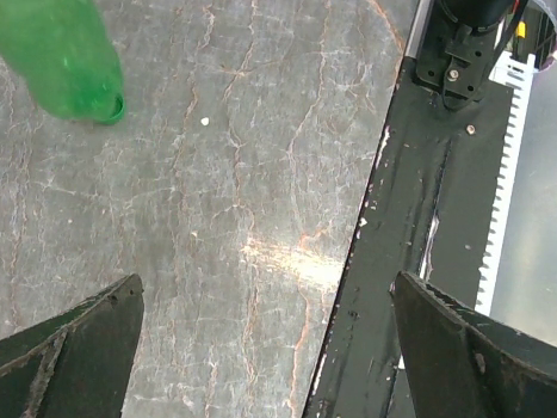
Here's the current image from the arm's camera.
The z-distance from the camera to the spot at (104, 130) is 15.2 inches.
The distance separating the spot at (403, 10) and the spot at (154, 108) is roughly 10.3 inches.
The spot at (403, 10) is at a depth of 18.3 inches.
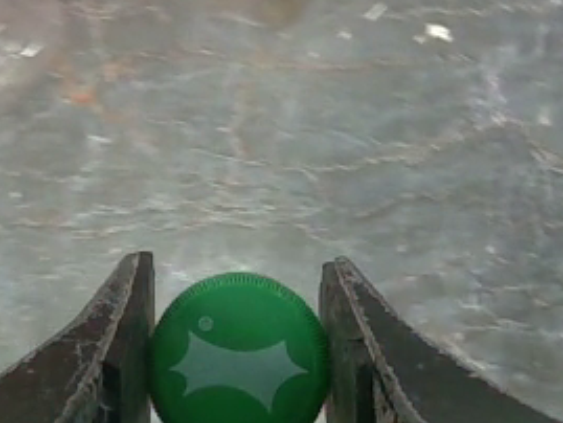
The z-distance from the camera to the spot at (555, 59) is 10.3 inches.
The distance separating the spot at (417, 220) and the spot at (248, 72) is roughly 3.2 inches.
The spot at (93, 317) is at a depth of 4.5 inches.
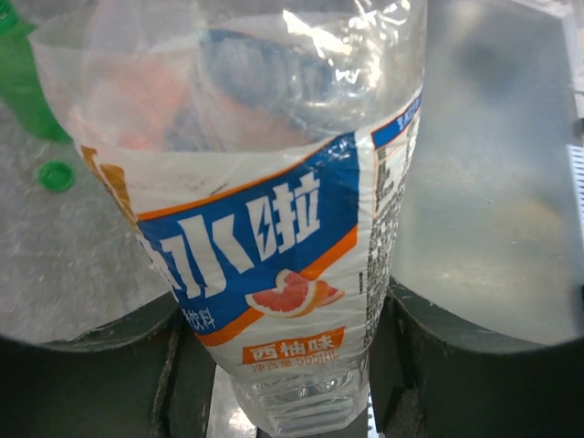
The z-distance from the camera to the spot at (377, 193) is 2.4 inches.
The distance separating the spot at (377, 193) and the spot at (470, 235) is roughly 18.4 inches.
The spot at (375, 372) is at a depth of 4.5 inches.
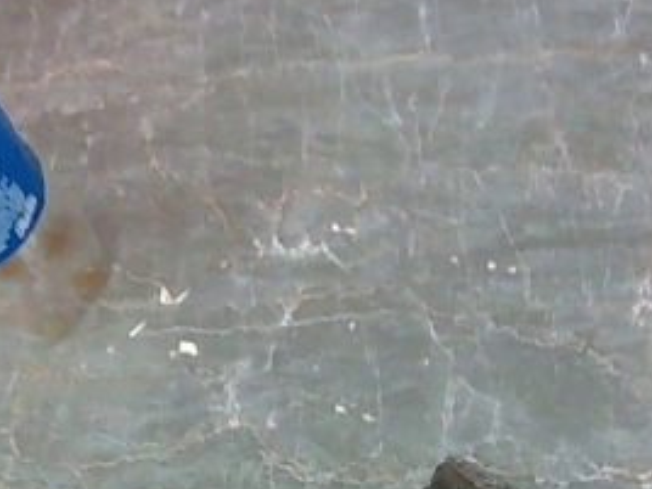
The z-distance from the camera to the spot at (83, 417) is 14.1 inches.
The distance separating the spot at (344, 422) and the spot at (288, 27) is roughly 7.2 inches.
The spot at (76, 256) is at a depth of 14.1 inches.
